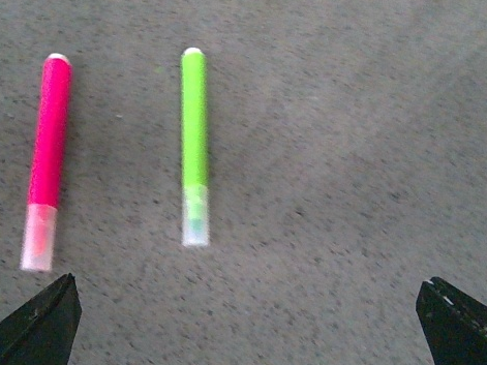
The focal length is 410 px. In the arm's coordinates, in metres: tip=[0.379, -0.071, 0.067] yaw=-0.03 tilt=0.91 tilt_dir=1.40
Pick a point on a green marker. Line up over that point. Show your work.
Green marker: pixel (192, 62)
Spot straight below the gripper: (177, 326)
Gap right in the image ~ 0.002 m
Gap up in the image ~ 0.164 m
Image right, in the arm's axes = (cos(yaw), sin(yaw)) = (cos(-0.03), sin(-0.03)) = (1.000, -0.030)
Image up, in the arm's axes = (-sin(yaw), cos(yaw)) = (0.030, 1.000)
Move = gap right * image right + gap up * image up = 0.002 * (1.000, -0.030) + 0.164 * (0.030, 1.000) = (0.007, 0.164) m
New position = tip + move = (0.379, -0.071) + (0.007, 0.164) = (0.386, 0.093) m
Distance to move = sqrt(0.007**2 + 0.164**2) = 0.164 m
Lined up before the move (within 0.02 m)? 0.164 >= 0.02, so no
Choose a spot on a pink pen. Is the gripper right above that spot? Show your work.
Pink pen: pixel (57, 69)
Spot straight below the gripper: (177, 326)
Gap right in the image ~ -0.080 m
Gap up in the image ~ 0.145 m
Image right, in the arm's axes = (cos(yaw), sin(yaw)) = (cos(-0.03), sin(-0.03)) = (1.000, -0.030)
Image up, in the arm's axes = (-sin(yaw), cos(yaw)) = (0.030, 1.000)
Move = gap right * image right + gap up * image up = -0.080 * (1.000, -0.030) + 0.145 * (0.030, 1.000) = (-0.076, 0.147) m
New position = tip + move = (0.379, -0.071) + (-0.076, 0.147) = (0.303, 0.076) m
Distance to move = sqrt((-0.076)**2 + 0.147**2) = 0.165 m
Lined up (within 0.02 m)? 0.165 >= 0.02, so no
